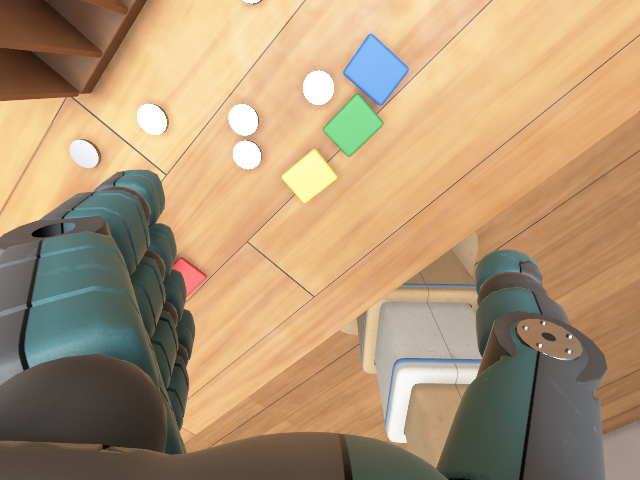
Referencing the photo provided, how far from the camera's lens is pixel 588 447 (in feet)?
0.249

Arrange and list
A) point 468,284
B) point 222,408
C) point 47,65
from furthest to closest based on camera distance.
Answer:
point 468,284 > point 222,408 > point 47,65

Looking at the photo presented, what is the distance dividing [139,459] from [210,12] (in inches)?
16.65

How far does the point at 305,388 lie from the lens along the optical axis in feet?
5.737

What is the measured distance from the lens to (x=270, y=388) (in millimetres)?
1755

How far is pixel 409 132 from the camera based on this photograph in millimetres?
396

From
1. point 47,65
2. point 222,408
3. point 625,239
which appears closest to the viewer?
point 47,65

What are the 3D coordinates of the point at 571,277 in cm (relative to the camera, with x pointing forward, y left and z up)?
(139.2, -110.5, -16.5)

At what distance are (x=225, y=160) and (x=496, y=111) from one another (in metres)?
0.343

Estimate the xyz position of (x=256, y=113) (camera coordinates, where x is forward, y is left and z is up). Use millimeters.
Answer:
(386, 77, 154)

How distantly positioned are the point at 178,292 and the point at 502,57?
0.412 m

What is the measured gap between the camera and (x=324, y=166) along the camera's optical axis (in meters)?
0.409

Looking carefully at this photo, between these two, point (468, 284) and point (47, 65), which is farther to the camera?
point (468, 284)

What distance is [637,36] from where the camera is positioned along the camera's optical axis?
1.135 feet

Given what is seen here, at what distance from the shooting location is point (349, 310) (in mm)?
522

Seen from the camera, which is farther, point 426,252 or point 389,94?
point 426,252

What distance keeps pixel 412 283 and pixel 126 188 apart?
2.832ft

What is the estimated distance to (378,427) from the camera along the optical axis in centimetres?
188.6

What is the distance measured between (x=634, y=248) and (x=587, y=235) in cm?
22.2

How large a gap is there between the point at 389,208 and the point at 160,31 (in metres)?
0.345

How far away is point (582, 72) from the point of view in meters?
0.362

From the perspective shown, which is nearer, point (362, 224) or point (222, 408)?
point (362, 224)

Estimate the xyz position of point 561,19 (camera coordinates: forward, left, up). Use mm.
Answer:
(341, -260, 237)
